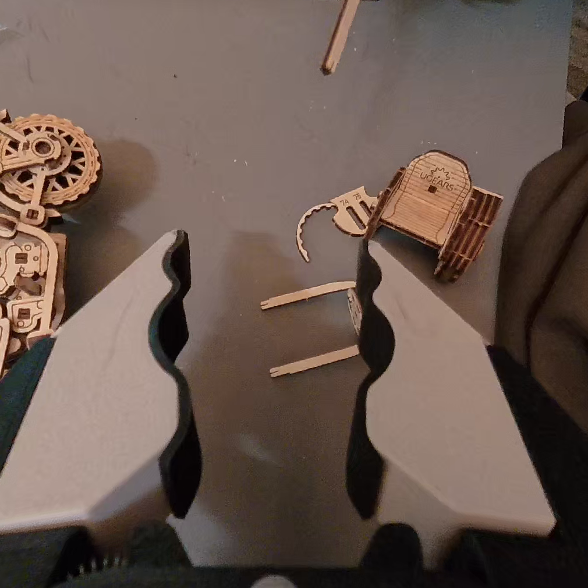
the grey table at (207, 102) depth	22 centimeters
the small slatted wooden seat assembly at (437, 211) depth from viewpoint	20 centimeters
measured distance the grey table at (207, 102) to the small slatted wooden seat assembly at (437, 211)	12 centimeters
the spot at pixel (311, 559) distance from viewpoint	16 centimeters
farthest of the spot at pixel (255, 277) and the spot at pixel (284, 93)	The spot at pixel (284, 93)
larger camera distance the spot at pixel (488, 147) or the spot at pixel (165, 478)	The spot at pixel (488, 147)
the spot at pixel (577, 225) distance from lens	21 centimeters
